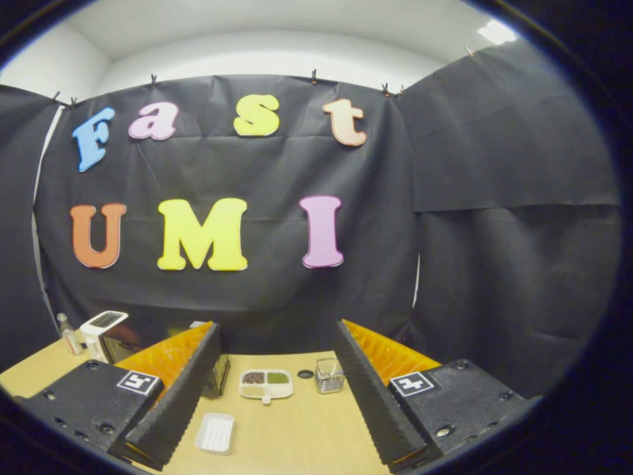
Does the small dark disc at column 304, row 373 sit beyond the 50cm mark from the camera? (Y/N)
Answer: Y.
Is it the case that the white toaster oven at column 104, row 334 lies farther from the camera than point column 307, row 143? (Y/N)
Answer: N.
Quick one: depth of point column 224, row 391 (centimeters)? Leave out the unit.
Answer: 48.1
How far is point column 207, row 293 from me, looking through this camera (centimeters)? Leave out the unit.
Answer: 75.4
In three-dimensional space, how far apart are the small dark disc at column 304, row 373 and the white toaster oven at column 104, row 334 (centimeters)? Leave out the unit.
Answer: 62.4
